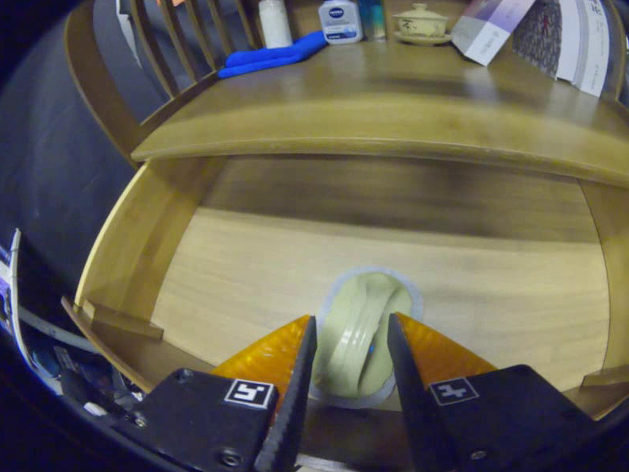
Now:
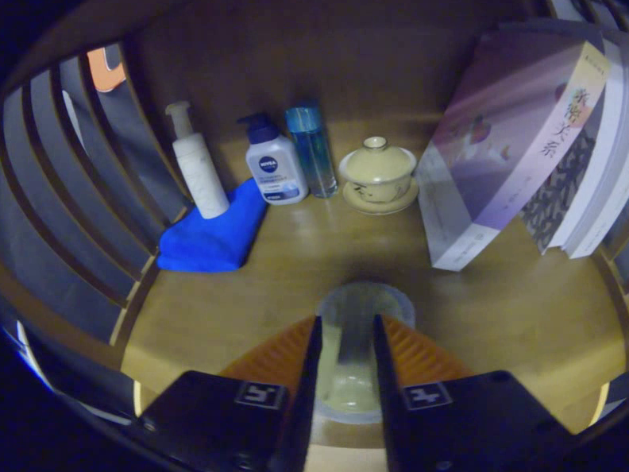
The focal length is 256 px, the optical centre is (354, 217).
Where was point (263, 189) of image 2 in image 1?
[326, 30]
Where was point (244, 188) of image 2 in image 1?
[308, 36]
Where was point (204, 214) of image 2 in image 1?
[270, 46]
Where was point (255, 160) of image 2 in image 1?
[326, 10]
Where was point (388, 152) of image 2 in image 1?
[429, 11]
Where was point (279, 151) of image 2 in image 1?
[346, 5]
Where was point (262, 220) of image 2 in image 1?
[319, 50]
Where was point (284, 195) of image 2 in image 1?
[343, 35]
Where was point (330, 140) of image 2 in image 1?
[385, 7]
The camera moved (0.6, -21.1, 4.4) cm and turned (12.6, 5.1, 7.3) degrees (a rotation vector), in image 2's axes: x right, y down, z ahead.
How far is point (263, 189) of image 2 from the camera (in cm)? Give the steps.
Same point in image 1: (326, 30)
Lens distortion: too large to triangulate
Estimated depth ≈ 30.3 cm
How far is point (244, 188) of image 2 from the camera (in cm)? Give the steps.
Same point in image 1: (308, 36)
Lens distortion: too large to triangulate
Estimated depth ≈ 32.8 cm
